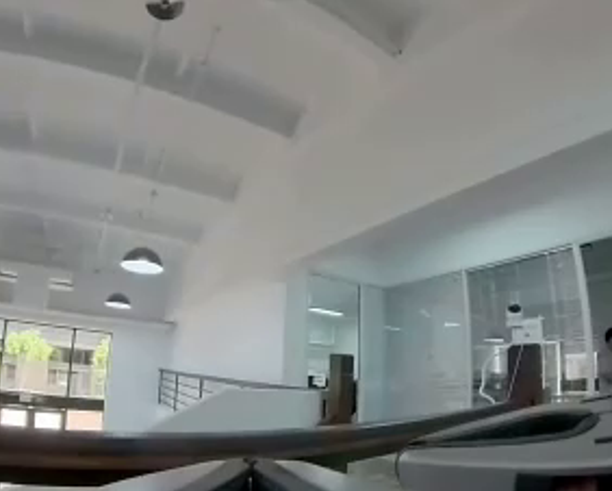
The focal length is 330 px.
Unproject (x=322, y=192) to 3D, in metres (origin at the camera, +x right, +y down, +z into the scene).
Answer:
(0.159, -0.511, 3.200)

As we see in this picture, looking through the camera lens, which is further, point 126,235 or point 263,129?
point 126,235

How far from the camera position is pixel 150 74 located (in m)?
3.015

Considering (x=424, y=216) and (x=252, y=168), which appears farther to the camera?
(x=252, y=168)

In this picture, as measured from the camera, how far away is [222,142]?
4.037 m

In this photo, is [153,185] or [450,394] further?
[153,185]

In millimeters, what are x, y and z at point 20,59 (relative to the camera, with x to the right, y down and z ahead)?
(-2691, -1998, 2386)

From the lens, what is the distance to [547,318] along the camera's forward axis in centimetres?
302.2

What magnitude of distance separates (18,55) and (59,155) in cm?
152.9

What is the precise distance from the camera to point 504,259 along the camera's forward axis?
356.8 centimetres

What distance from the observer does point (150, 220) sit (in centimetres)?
521.5

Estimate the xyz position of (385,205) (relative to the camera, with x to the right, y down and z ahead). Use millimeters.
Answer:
(596, -307, 2511)

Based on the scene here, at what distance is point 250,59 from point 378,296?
3432 millimetres

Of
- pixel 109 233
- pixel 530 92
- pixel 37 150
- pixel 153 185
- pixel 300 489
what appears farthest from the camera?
pixel 109 233

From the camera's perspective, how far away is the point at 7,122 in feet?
10.063

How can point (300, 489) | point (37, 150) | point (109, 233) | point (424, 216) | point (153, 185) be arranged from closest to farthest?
point (300, 489)
point (424, 216)
point (37, 150)
point (153, 185)
point (109, 233)

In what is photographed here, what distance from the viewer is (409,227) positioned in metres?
2.645

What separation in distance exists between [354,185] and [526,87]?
1470mm

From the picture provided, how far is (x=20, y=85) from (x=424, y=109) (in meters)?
3.955

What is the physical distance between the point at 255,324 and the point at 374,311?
175.4 centimetres

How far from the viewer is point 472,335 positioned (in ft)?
11.900

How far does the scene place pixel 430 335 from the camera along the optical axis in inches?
158.38

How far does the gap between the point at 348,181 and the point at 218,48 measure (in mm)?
1760
